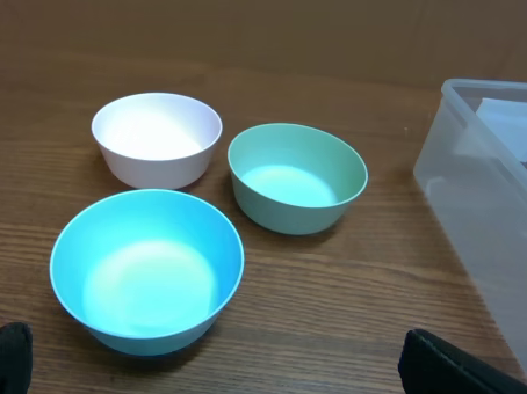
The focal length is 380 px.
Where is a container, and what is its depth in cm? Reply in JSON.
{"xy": [154, 128], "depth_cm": 39.8}
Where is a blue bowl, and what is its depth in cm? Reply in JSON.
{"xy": [146, 256], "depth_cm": 29.1}
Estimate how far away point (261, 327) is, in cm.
25.8
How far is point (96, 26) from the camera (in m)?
0.561
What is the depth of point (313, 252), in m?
0.312
